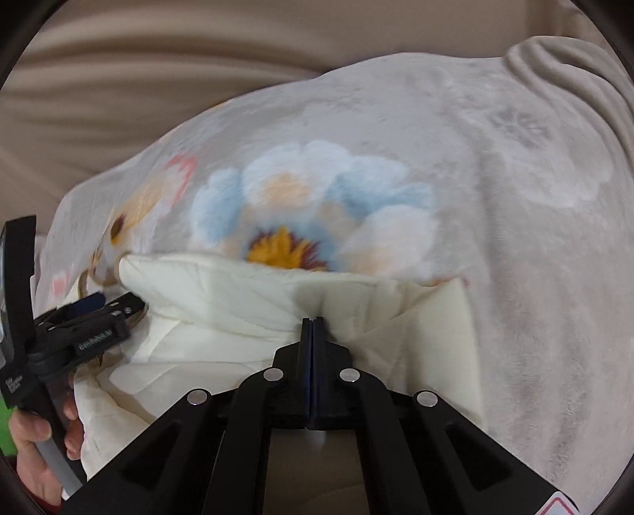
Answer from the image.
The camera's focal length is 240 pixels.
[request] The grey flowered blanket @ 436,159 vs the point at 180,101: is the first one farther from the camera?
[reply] No
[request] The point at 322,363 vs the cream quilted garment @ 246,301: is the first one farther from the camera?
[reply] No
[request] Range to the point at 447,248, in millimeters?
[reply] 123 mm
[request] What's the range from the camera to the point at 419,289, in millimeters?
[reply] 109 mm
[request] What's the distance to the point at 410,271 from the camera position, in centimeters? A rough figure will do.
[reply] 12 cm
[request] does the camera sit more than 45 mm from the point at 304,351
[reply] Yes
